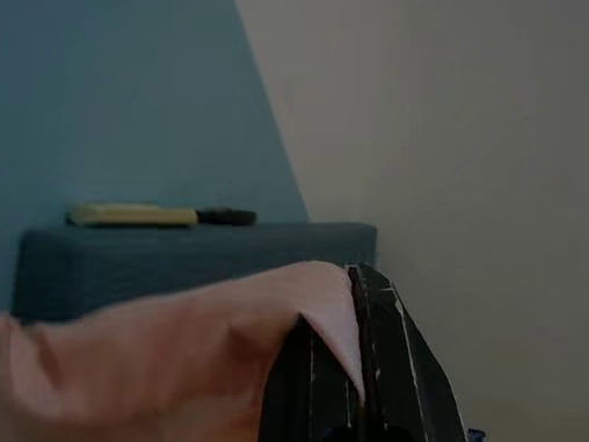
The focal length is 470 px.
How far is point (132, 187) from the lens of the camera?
0.789 metres

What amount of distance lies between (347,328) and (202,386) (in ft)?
0.122

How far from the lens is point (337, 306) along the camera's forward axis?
0.267ft

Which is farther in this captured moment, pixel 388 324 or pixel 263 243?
pixel 263 243

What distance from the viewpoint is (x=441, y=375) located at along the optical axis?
2.79 inches

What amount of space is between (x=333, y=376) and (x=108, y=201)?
777 mm

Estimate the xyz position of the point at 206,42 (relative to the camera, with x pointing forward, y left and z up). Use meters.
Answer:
(0.820, 0.150, 0.306)

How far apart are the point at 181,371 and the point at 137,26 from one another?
0.815 meters

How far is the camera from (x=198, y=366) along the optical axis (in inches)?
3.84

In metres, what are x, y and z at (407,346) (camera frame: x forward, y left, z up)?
(0.074, -0.018, -0.020)

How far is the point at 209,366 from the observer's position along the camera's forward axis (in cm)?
9.6

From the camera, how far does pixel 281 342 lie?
7.6 cm

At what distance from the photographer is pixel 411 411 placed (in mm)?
64

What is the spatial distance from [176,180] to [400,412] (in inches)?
30.47

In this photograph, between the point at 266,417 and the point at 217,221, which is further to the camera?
the point at 217,221

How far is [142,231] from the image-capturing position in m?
0.765

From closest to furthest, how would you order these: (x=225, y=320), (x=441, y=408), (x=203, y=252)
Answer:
(x=441, y=408), (x=225, y=320), (x=203, y=252)

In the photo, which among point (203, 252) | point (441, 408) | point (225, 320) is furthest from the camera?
point (203, 252)

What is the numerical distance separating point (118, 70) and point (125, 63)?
16 mm

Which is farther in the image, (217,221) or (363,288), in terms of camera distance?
(217,221)

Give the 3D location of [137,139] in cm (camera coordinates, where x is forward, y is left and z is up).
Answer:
(79.1, 26.0, 13.4)

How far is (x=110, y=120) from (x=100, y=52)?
0.111 metres

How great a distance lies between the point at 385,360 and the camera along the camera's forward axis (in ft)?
0.234
